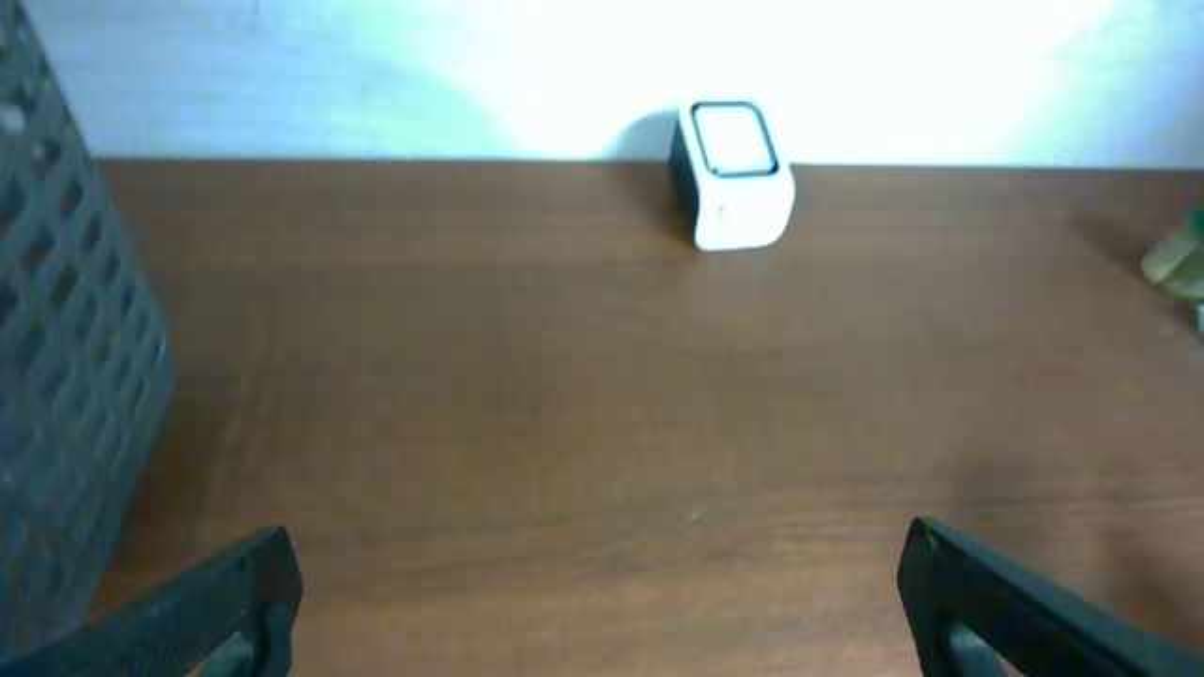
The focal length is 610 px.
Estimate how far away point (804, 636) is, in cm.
35.4
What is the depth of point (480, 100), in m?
0.578
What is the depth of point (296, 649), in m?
0.321
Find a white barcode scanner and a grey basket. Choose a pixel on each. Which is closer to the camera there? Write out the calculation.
White barcode scanner: pixel (734, 181), depth ≈ 53.0 cm
Grey basket: pixel (85, 369), depth ≈ 29.3 cm
Comparison: 29.3 < 53.0
Answer: grey basket
